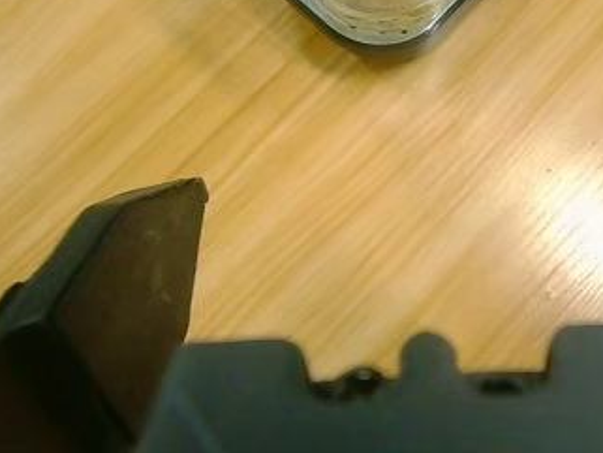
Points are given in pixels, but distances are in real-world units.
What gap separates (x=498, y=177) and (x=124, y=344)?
176 millimetres

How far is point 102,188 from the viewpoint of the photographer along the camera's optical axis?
24.9 cm

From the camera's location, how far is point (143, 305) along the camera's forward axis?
0.325 ft

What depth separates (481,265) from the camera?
22.1 cm

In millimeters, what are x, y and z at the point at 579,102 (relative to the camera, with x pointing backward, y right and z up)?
(-226, 120, 55)

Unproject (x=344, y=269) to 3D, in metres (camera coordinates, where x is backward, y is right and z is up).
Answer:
(-0.229, 0.018, -0.018)

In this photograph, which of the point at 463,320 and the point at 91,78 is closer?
the point at 463,320

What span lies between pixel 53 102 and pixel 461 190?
6.88 inches

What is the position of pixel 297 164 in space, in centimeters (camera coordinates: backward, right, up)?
(-23.9, -0.1, 2.6)

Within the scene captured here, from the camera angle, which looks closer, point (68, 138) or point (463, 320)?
point (463, 320)

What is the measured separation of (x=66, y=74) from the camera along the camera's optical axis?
259mm

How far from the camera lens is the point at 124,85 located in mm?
255

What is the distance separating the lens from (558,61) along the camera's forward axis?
0.230m

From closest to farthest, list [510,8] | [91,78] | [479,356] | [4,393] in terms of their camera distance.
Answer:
[4,393] → [479,356] → [510,8] → [91,78]

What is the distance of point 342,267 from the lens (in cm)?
22.9

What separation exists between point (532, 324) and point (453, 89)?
106 millimetres

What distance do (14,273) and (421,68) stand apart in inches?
7.31

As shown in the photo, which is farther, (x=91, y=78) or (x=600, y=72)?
(x=91, y=78)

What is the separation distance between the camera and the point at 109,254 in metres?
0.091

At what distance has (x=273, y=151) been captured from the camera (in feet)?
0.792

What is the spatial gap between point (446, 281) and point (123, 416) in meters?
0.156

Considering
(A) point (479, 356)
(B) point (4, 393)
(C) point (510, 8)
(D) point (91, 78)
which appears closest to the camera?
(B) point (4, 393)

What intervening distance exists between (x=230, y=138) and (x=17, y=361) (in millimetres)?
176
